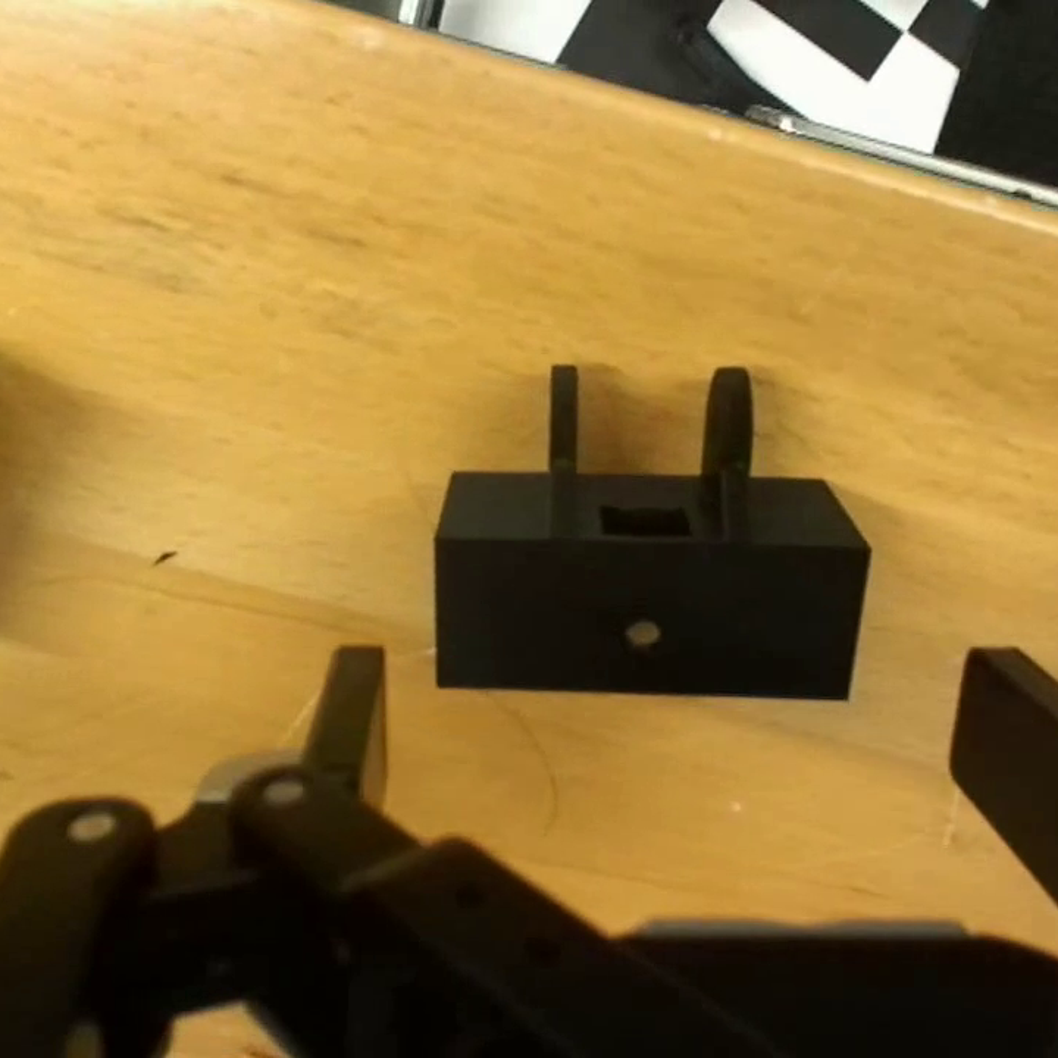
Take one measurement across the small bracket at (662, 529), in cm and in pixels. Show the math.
True size ≈ 7.5 cm
Endpoints: (440, 523), (860, 535)
Size in the image = √((860 - 440)² + (535 - 523)²) = 420 px
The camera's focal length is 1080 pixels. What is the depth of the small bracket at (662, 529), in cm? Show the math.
Distance = focal length × true size / size in the image = 1080 × 7.5 / 420 = 19.3 cm
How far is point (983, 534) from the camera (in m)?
0.220
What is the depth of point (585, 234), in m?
0.202
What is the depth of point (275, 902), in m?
0.111
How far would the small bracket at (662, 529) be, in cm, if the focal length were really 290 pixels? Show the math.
Distance = focal length × true size / size in the image = 290 × 7.5 / 420 = 5.2 cm
